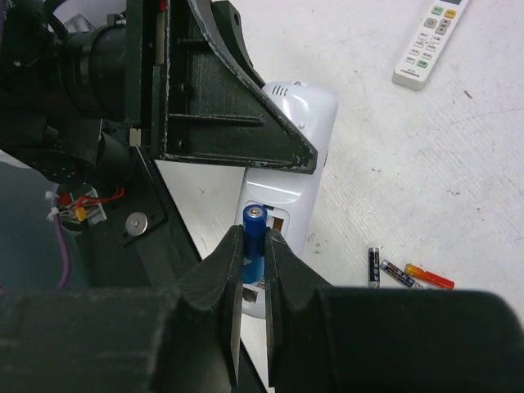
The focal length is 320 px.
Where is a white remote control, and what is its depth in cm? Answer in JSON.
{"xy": [415, 65], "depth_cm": 34.9}
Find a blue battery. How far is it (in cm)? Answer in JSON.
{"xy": [255, 213], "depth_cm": 13.9}
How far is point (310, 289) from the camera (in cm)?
7.9
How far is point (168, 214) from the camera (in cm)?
39.0
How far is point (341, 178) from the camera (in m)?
0.354
